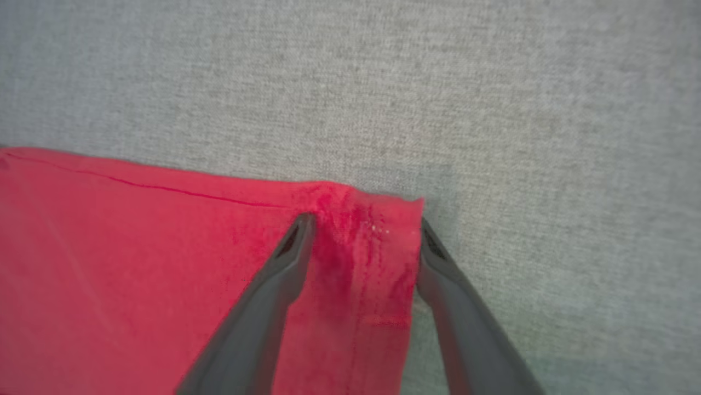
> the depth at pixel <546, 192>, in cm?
8.4 centimetres.
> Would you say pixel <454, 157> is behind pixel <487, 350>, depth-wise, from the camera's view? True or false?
True.
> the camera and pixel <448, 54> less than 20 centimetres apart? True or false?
True.
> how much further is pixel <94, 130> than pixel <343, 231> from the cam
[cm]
2.1 centimetres.
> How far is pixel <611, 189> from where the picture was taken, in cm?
8.1 centimetres.
